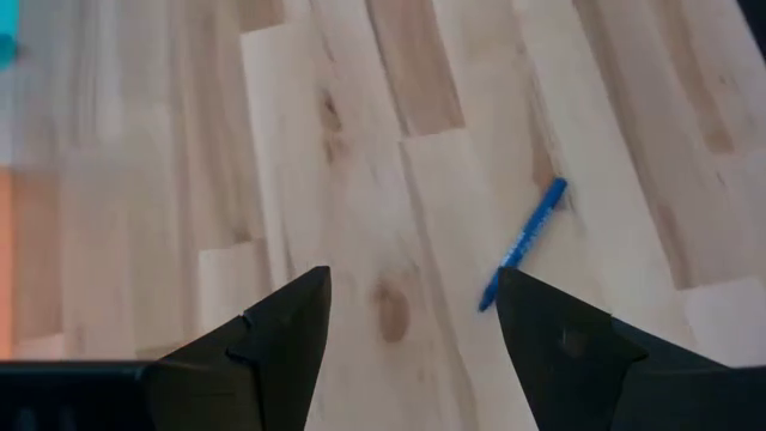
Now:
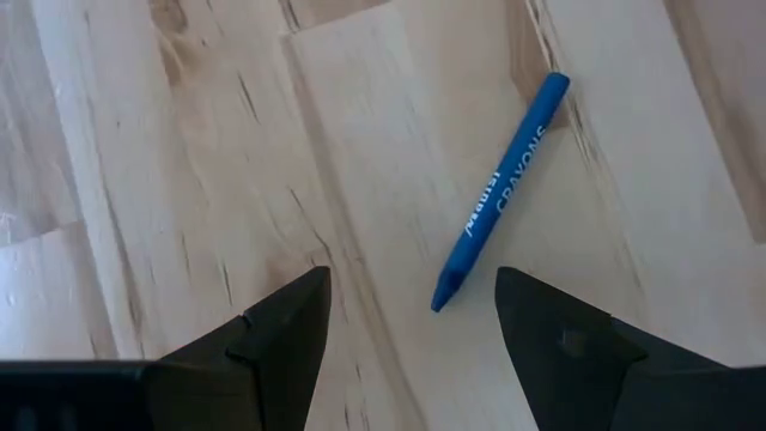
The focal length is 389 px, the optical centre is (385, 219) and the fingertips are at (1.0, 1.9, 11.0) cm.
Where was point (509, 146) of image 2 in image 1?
[530, 218]
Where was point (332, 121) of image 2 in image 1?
[426, 196]
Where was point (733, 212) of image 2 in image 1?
[663, 271]
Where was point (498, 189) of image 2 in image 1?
[523, 241]
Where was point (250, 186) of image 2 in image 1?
[372, 228]
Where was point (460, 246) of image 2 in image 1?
[497, 274]
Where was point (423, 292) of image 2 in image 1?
[473, 302]
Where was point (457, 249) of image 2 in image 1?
[495, 276]
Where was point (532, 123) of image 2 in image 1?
[544, 205]
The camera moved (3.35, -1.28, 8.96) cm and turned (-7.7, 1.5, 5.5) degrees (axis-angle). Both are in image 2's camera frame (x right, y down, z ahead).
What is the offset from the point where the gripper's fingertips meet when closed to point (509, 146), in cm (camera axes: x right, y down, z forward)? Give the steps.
Match in image 1: (530, 218)
Lens distortion: small
With the camera's turn undone = (530, 218) rotated by (7.7, -1.5, -5.5) degrees = (517, 152)
Shift in x = 517 - 509 = 8 px, too small to triangulate
Depth: about 12.7 cm
Right of the camera = (x - centre x) * depth / focal length = (509 - 385) * 12.7 / 389 = 4.0 cm
Down from the camera = (y - centre y) * depth / focal length = (146 - 219) * 12.7 / 389 = -2.4 cm
Offset = (right, down, depth) - fingertips = (4.0, -2.4, 12.7) - (1.0, 1.9, 11.0) = (3.0, -4.3, 1.7) cm
Between the fingers? no
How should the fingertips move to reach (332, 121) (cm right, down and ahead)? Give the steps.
Match in image 1: (426, 196)
Lens distortion: small
With the camera's turn undone = (426, 196) rotated by (7.7, -1.5, -5.5) degrees = (411, 140)
Shift in x = 411 - 332 = 79 px
Pixels from centre = 411 - 385 = 26 px
Depth = (focal length * move right - pixels from centre * move ahead) / shift = (389 * 3.35 - 26 * 8.96) / 79 = (1303.15 - 232.96) / 79 = 1070.19 / 79 = 13.5 cm
Right of the camera = (x - centre x) * depth / focal length = (332 - 385) * 13.5 / 389 = -1.8 cm
Down from the camera = (y - centre y) * depth / focal length = (121 - 219) * 13.5 / 389 = -3.4 cm
Offset = (right, down, depth) - fingertips = (-1.8, -3.4, 13.5) - (1.0, 1.9, 11.0) = (-2.8, -5.3, 2.5) cm
Between the fingers? no
